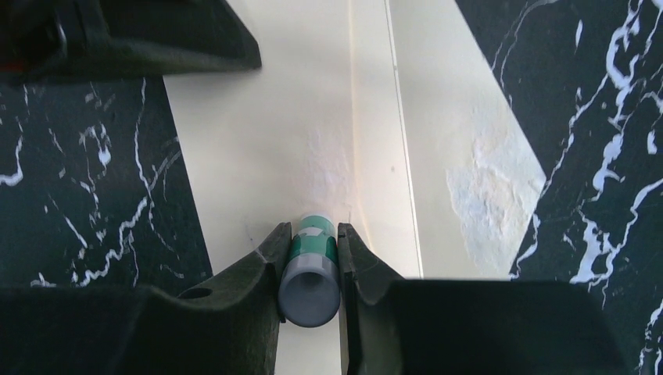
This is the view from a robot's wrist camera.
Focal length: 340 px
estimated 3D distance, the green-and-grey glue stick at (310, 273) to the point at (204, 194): 8.9 cm
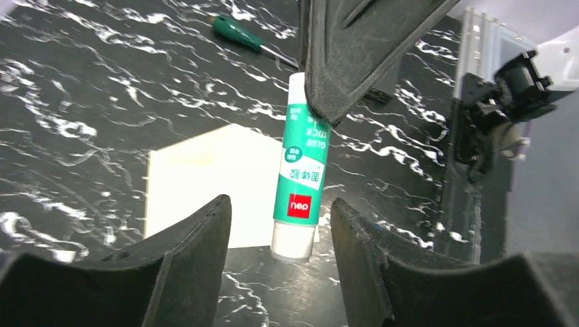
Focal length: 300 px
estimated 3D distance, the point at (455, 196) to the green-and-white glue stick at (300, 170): 45.5 cm
